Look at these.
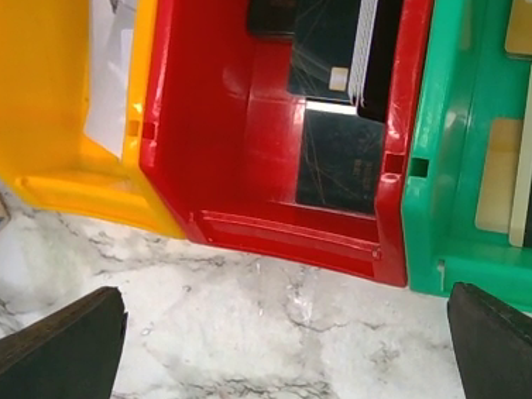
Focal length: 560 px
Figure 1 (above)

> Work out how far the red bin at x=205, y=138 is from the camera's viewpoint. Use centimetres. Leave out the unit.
28.6
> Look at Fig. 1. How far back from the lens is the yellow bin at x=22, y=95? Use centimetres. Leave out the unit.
32.9
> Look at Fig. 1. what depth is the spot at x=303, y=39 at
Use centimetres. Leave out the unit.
28.5
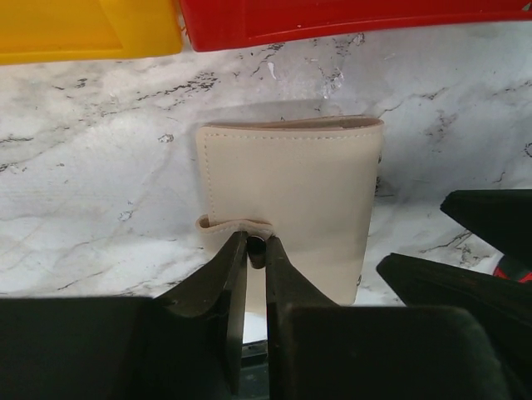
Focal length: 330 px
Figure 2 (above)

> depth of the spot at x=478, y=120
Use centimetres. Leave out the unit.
15.7
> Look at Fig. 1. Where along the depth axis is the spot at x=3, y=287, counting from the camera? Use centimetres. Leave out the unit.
41.3
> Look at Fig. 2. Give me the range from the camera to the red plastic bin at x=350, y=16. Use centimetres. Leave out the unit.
8.8
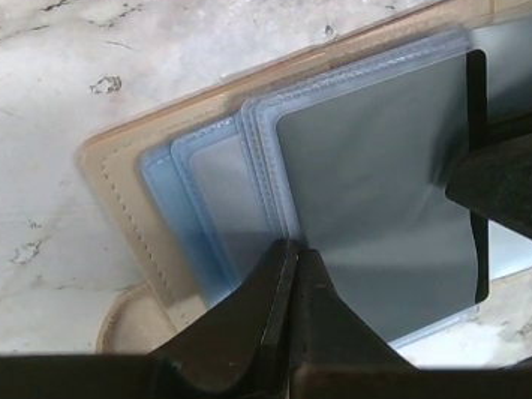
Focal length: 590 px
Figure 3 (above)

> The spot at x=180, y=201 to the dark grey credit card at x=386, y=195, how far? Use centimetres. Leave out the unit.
5.3
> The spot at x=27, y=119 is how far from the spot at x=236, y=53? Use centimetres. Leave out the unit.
4.5
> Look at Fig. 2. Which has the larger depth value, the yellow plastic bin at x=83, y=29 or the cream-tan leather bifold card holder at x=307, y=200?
cream-tan leather bifold card holder
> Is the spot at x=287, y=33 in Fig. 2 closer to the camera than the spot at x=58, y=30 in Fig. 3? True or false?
True
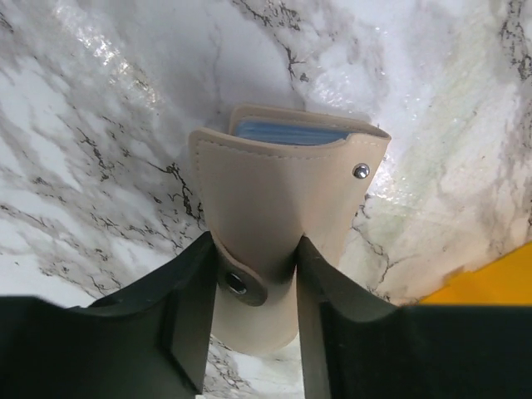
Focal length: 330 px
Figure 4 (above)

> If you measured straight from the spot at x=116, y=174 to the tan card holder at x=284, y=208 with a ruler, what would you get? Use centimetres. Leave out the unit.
7.4
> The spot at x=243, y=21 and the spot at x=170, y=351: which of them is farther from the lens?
spot at x=243, y=21
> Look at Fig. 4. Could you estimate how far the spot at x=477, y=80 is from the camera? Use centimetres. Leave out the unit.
13.6
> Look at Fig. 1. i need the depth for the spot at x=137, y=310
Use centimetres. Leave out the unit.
36.1
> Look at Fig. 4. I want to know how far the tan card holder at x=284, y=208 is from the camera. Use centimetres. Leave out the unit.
11.9
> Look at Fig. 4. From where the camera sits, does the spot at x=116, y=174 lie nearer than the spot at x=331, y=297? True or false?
False
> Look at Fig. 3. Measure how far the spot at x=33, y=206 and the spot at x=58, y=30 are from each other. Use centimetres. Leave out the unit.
3.9
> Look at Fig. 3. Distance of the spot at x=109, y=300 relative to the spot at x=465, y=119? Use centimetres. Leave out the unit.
10.2
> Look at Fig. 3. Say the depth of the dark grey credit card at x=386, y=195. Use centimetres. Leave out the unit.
15.4
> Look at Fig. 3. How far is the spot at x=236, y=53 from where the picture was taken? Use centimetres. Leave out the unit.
12.7
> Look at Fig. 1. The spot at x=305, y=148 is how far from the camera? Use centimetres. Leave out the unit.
30.2
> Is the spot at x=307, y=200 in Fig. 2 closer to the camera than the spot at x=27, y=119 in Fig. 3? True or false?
False
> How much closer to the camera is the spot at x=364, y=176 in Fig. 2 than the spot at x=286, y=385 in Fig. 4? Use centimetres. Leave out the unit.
10.0
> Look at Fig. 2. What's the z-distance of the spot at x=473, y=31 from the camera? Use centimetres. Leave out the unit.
13.3
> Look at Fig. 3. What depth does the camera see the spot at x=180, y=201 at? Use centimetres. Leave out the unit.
14.1
